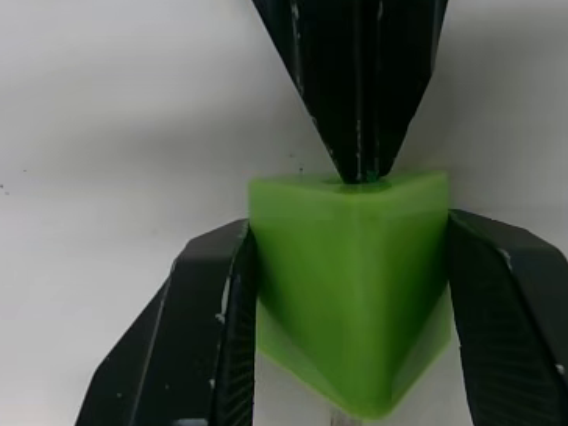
The distance between the lens and the lime block at (348, 291) is 3.1 inches.
Pixel (330, 130) has a depth from the camera of 3.3 inches.
Pixel (340, 317) is at a depth of 3.2 inches.
A straight line from pixel (364, 195) to the lime block at (348, 291) would be 0.5 inches long.
